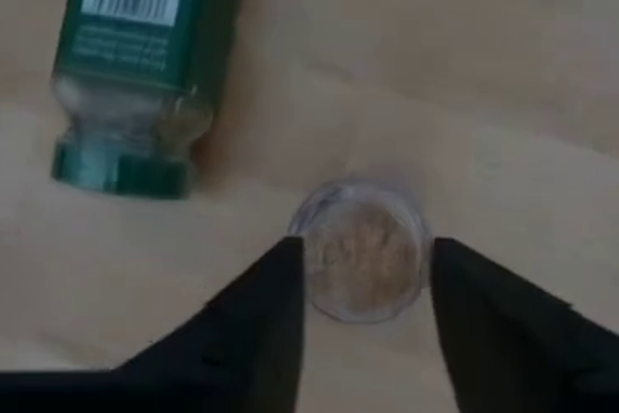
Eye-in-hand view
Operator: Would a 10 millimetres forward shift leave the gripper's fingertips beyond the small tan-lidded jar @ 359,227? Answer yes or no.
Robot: No
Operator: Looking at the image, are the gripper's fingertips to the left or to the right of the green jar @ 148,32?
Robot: right
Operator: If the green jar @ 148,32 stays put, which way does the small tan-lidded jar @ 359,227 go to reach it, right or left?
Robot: left
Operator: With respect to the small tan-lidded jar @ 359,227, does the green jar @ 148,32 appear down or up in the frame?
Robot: up
